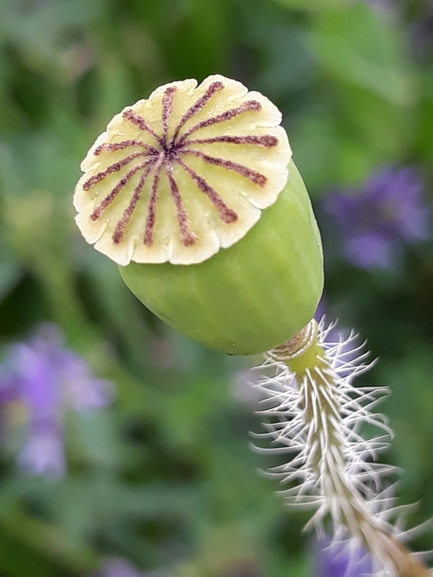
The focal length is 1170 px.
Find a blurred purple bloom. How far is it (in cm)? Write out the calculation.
Pixel: (381, 217)
Endpoints: (345, 250), (420, 181)
Apparent size = sqrt((420 - 345)**2 + (250 - 181)**2) = 102 px
True size ~ 1.7 cm
Distance from the camera = focal length * true size / apparent size = 1170 * 1.7 / 102 = 19.5 cm
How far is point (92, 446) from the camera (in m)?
0.16
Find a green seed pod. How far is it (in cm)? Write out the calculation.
Pixel: (206, 215)
Endpoints: (140, 101), (280, 343)
Apparent size = sqrt((280 - 140)**2 + (343 - 101)**2) = 280 px
True size ~ 1.5 cm
Distance from the camera = focal length * true size / apparent size = 1170 * 1.5 / 280 = 6.3 cm
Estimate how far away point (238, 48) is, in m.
0.21
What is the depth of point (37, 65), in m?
0.19
